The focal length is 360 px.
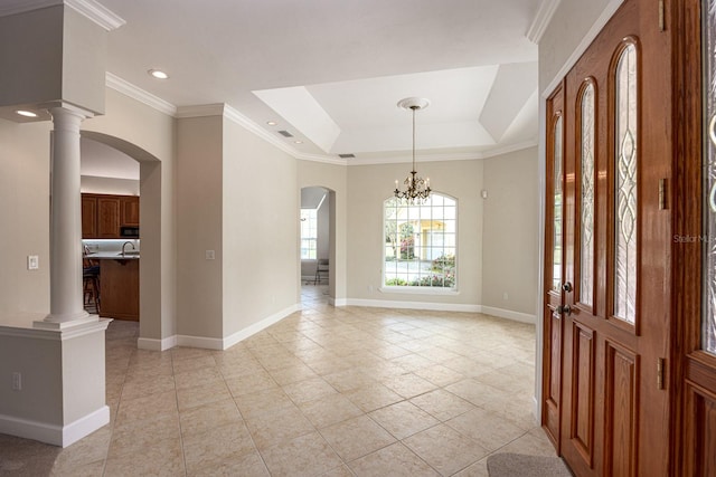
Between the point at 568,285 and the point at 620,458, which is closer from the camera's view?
the point at 620,458

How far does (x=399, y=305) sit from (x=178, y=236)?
4260 millimetres

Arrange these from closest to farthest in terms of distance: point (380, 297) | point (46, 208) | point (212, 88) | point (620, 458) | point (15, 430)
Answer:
point (620, 458) → point (15, 430) → point (46, 208) → point (212, 88) → point (380, 297)

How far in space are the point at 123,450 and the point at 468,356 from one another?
135 inches

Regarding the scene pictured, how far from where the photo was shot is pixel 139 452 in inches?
92.6

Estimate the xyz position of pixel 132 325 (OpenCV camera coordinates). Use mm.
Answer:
(-3511, 1359, 5621)

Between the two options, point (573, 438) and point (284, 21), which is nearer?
point (573, 438)

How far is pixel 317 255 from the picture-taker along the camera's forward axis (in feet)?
37.2

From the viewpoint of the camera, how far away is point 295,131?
17.4ft

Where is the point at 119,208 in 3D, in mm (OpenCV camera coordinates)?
(-6453, -816, 9750)

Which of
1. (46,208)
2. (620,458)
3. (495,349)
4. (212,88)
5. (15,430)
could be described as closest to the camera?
(620,458)

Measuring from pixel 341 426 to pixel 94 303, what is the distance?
22.9ft

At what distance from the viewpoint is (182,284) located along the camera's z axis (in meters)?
4.55

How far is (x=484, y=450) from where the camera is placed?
2393mm

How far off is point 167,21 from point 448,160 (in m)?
5.19

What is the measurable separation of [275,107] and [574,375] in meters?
4.13

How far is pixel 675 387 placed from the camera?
121 cm

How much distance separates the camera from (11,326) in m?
2.49

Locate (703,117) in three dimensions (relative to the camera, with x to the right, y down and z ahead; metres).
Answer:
(1.07, -0.38, 1.12)

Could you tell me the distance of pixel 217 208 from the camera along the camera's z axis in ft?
14.6

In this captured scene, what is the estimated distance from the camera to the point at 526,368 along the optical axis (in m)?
3.94

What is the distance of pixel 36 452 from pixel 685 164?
3.73m
